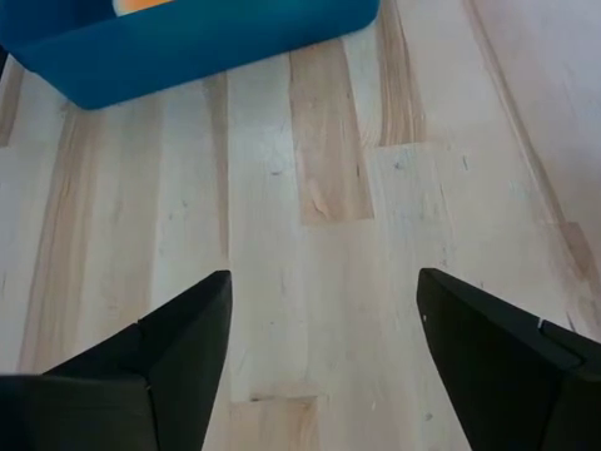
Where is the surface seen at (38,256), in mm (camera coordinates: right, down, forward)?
(-165, 19, 253)

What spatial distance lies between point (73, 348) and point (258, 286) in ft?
0.361

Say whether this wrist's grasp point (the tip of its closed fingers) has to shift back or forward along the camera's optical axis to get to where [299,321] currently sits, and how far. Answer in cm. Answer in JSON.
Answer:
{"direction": "forward", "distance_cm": 11.0}

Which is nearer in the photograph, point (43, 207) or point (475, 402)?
point (475, 402)

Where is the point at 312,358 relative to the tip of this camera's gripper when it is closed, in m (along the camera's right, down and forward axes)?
(-0.003, 0.051, 0.101)

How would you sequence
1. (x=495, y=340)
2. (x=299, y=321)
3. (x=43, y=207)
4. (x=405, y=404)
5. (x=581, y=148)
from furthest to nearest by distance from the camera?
(x=43, y=207) → (x=581, y=148) → (x=299, y=321) → (x=405, y=404) → (x=495, y=340)

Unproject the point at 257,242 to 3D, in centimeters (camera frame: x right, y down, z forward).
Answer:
(-2.6, 1.0, 24.1)

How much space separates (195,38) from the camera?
262 millimetres

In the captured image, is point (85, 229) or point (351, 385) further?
point (85, 229)

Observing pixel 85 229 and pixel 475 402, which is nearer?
pixel 475 402

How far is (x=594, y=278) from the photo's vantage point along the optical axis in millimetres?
212

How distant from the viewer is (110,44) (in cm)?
24.7

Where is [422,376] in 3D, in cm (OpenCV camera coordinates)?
(6.0, 7.5, 20.2)

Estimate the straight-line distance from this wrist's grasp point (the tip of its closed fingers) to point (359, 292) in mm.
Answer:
116

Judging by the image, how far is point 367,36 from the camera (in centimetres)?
29.7

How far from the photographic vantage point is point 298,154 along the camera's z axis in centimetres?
26.2

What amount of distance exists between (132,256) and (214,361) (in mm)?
179

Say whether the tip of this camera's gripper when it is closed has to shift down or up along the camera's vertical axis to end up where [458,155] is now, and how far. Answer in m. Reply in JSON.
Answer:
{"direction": "up", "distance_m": 0.061}

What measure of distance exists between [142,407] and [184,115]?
0.851 feet

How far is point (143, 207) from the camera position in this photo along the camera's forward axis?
0.850 ft

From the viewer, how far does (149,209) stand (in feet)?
0.845

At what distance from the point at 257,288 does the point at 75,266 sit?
115mm

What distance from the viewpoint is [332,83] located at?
28.3 cm

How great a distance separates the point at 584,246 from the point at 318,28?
8.51 inches

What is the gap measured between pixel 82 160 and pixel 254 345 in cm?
17.9

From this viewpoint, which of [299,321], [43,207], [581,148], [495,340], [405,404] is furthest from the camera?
[43,207]

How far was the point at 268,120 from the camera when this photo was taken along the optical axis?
0.906 feet
